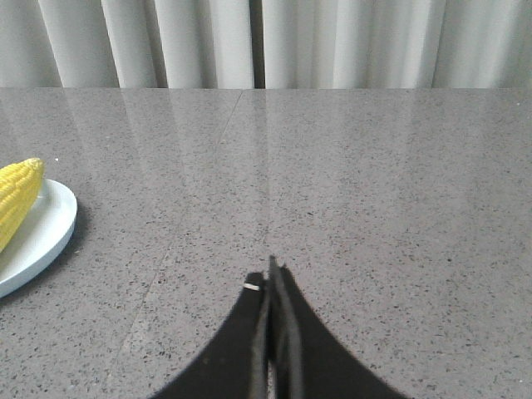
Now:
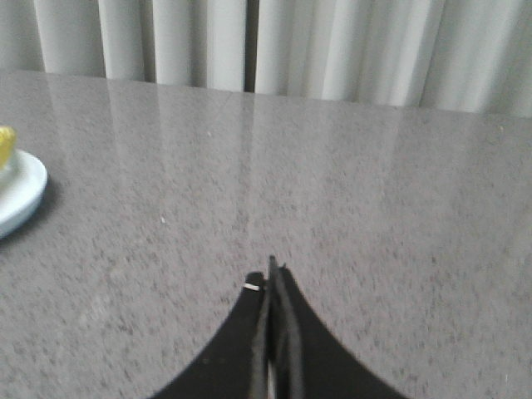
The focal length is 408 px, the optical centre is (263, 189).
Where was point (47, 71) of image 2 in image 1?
[64, 85]
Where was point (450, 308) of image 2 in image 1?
[466, 311]
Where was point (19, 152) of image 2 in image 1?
[48, 180]
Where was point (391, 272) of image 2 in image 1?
[408, 276]
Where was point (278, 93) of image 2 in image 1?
[288, 87]
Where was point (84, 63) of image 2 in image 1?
[97, 73]
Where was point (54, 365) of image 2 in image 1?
[106, 393]
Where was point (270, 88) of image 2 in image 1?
[280, 82]
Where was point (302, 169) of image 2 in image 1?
[316, 171]
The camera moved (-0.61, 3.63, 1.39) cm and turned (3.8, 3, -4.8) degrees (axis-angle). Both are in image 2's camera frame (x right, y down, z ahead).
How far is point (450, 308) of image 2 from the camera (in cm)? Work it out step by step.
In image 1: (466, 311)
Lens distortion: small
Without the rotation = (466, 311) rotated by (-3.8, -3, 4.8) degrees = (432, 354)
Shift in y = 354 - 308 = 46 px
Pixels from centre = 354 - 189 = 165 px
Depth = (focal length × move down - pixels from centre × move ahead) / shift = (408 × 3.63 - 165 × 1.39) / 46 = (1481.04 - 229.35) / 46 = 1251.69 / 46 = 27.2 cm
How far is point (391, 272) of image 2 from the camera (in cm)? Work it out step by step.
In image 1: (408, 276)
Lens distortion: small
Without the rotation = (408, 276) rotated by (-3.8, -3, 4.8) degrees = (378, 314)
Shift in y = 314 - 272 = 42 px
Pixels from centre = 314 - 189 = 125 px
Depth = (focal length × move down - pixels from centre × move ahead) / shift = (408 × 3.63 - 125 × 1.39) / 42 = (1481.04 - 173.75) / 42 = 1307.29 / 42 = 31.1 cm
